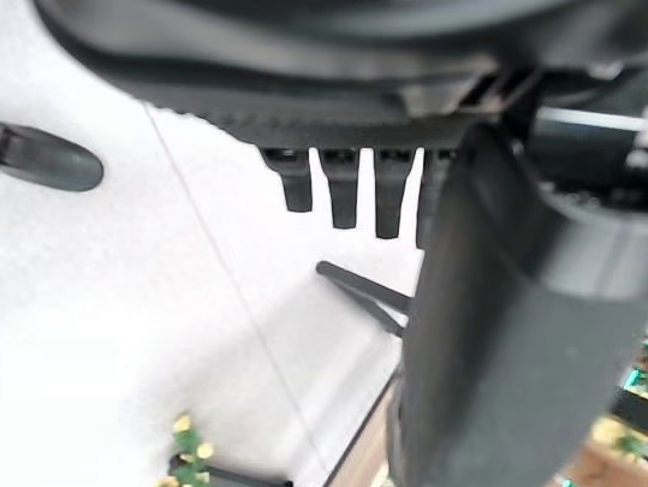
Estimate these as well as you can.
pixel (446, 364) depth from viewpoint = 64mm
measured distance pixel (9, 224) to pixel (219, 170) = 275mm
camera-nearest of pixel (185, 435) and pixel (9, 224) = pixel (9, 224)
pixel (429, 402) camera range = 69mm
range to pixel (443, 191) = 70mm
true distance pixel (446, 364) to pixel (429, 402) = 11mm
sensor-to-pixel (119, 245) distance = 569mm
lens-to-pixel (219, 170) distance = 621mm
